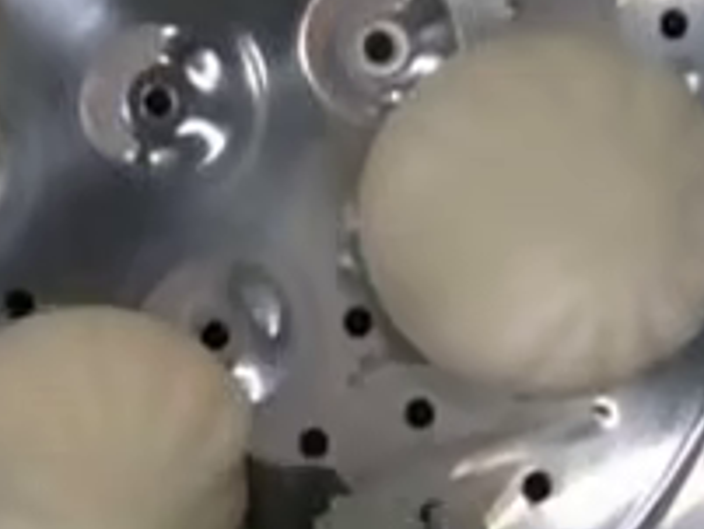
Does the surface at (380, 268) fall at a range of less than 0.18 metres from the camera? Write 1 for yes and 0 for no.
0
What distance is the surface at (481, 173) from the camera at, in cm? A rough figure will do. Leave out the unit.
23
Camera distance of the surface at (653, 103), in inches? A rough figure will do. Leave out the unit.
9
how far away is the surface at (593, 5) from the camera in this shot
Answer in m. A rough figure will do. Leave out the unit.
0.27
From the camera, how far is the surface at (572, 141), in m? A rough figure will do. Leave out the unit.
0.23
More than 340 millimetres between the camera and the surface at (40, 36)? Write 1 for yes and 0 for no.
0
